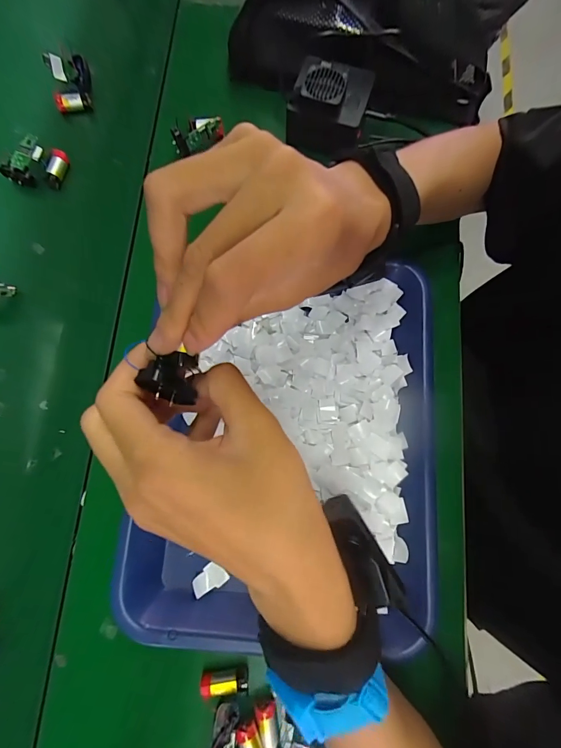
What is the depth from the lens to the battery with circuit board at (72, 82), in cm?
39.3
